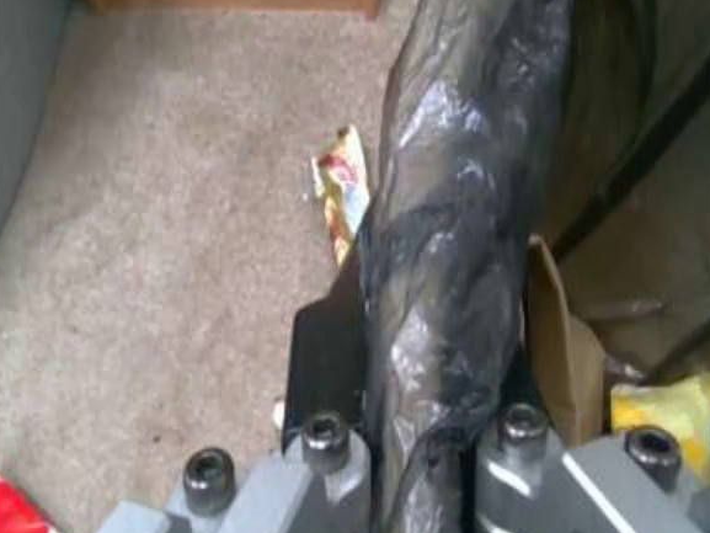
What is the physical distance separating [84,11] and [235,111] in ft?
0.973

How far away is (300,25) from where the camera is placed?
800 mm

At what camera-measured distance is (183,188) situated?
0.697 m

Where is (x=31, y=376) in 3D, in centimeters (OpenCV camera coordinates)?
(-33.1, 8.4, 60.9)

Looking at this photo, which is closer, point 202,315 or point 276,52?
point 202,315

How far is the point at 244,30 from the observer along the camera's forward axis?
0.810 m

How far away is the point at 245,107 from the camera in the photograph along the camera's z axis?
0.745 metres

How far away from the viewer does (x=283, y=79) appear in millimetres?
757

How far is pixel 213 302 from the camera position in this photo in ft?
2.049

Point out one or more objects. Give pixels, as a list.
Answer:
- yellow wrapper (689, 417)

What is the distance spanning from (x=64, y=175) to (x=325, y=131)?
0.322m

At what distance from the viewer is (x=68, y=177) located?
0.725 metres

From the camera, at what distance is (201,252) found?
2.143ft

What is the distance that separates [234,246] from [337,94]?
0.194 m

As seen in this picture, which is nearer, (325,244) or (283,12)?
(325,244)

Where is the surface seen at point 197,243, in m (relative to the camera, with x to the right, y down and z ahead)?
(-0.171, -0.019, 0.659)

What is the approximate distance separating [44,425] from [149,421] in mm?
108
